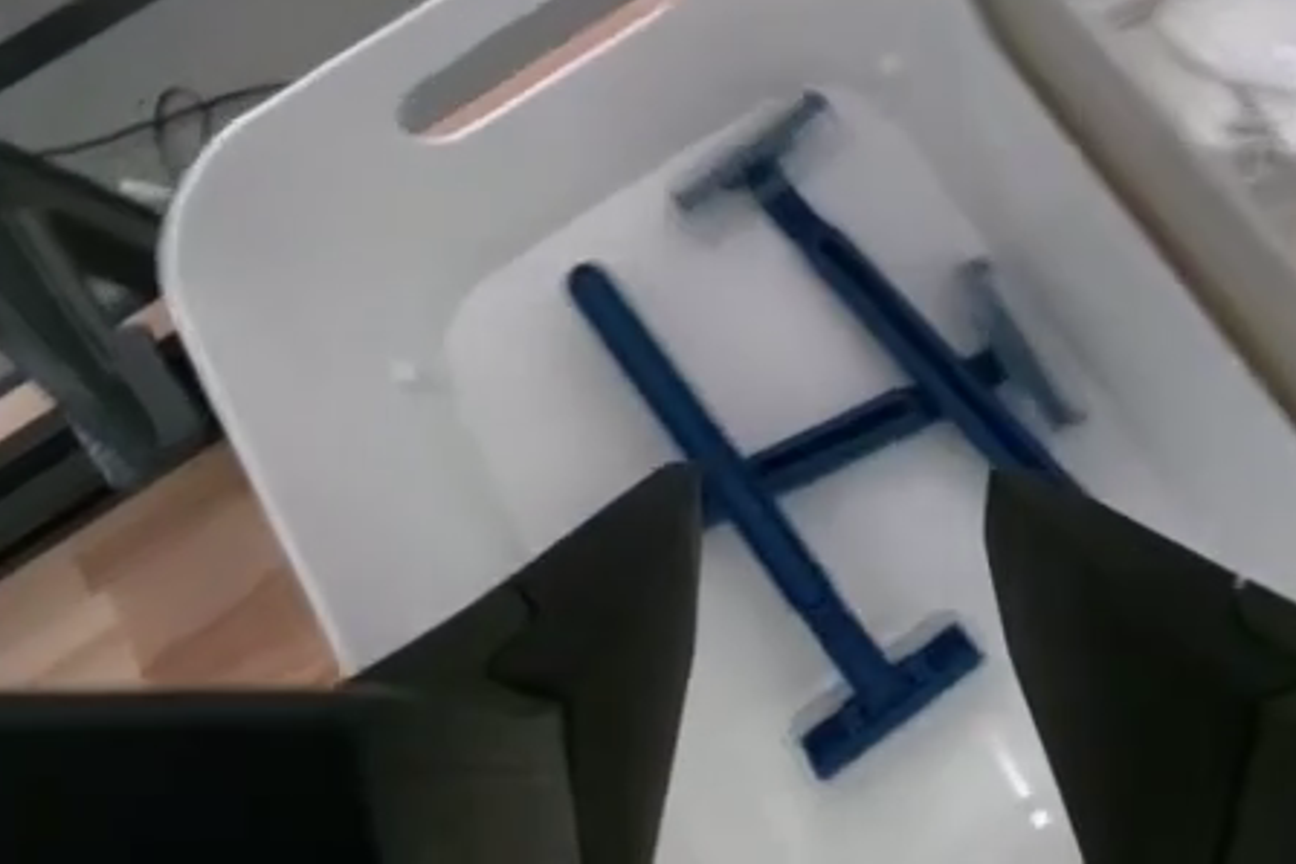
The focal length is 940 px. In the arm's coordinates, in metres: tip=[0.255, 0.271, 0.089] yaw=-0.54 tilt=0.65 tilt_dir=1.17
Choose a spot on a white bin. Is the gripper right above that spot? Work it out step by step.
White bin: at (439, 424)
Where the gripper would land: (862, 570)
Offset right in the image ≈ -0.093 m
Offset up in the image ≈ 0.031 m
Image right, in the arm's axes = (cos(yaw), sin(yaw)) = (cos(-0.54), sin(-0.54)) = (0.858, -0.514)
Image up, in the arm's axes = (-sin(yaw), cos(yaw)) = (0.514, 0.858)
Move = offset right * image right + offset up * image up = -0.093 * (0.858, -0.514) + 0.031 * (0.514, 0.858) = (-0.064, 0.074) m
Target = tip + move = (0.255, 0.271) + (-0.064, 0.074) = (0.191, 0.345) m
Distance to move = sqrt((-0.064)^2 + 0.074^2) = 0.098 m
Lined up (within 0.02 m)? 0.098 >= 0.02, so no
